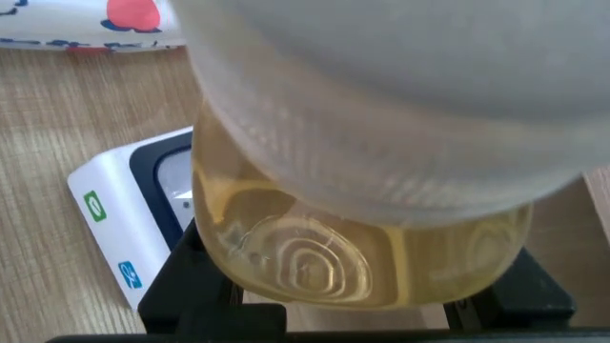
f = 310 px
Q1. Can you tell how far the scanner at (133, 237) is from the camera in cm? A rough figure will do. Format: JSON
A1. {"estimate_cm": 17}

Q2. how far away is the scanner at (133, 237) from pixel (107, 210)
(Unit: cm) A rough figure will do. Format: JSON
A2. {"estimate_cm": 2}

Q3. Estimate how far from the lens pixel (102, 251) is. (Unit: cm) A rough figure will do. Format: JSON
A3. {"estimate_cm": 19}

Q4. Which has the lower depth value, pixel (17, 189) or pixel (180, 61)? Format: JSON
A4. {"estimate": "pixel (17, 189)"}

